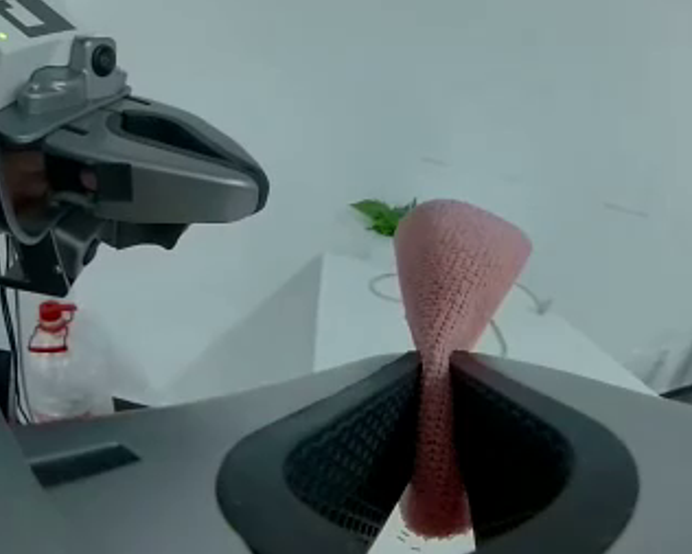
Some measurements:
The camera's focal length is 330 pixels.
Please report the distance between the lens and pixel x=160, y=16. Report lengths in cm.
About 69.0 centimeters.

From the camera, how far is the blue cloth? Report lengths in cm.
Blue cloth not found.

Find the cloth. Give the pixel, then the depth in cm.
x=458, y=259, 11.7 centimeters

